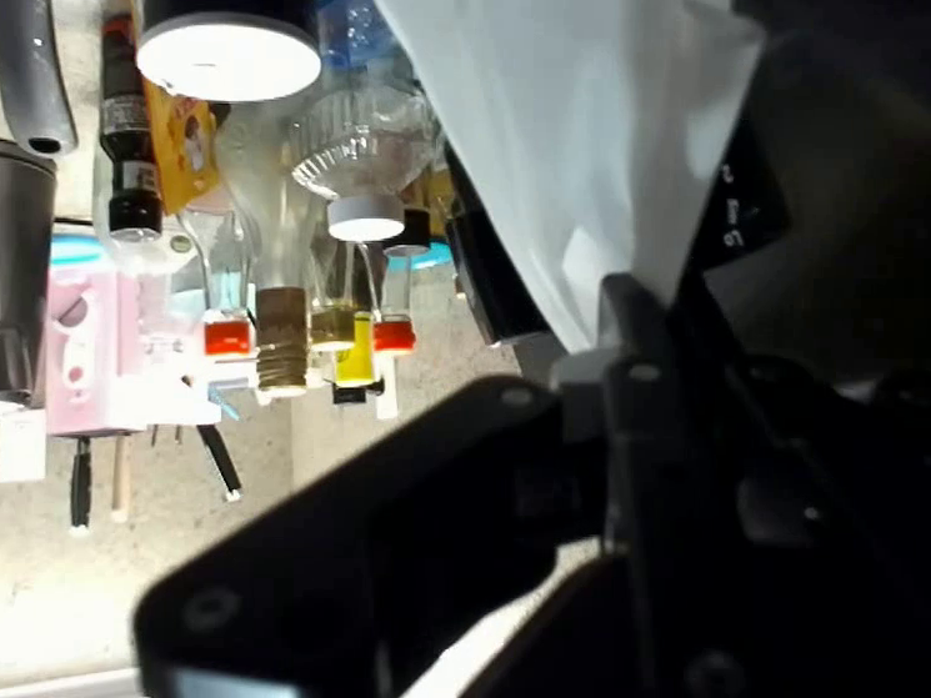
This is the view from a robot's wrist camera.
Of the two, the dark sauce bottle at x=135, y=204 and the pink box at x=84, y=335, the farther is the pink box.
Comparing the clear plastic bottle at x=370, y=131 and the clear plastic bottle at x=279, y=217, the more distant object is the clear plastic bottle at x=279, y=217.
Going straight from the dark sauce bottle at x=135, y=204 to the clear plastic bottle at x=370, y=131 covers two hundred thirty-eight millimetres.
